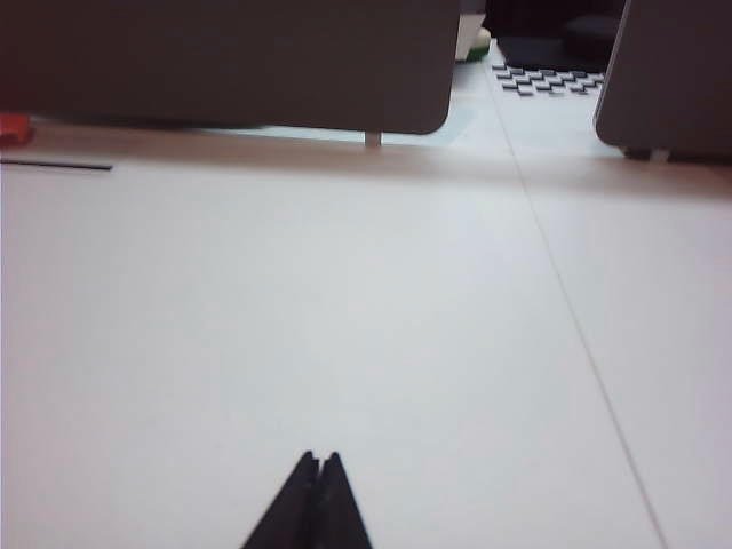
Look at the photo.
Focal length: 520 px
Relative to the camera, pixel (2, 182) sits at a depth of 624mm.
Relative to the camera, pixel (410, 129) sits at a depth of 730mm.
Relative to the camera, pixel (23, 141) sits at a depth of 720mm.
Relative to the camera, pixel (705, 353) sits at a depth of 430mm.
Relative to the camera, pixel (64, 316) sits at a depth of 437mm.
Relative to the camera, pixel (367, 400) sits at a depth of 375mm.
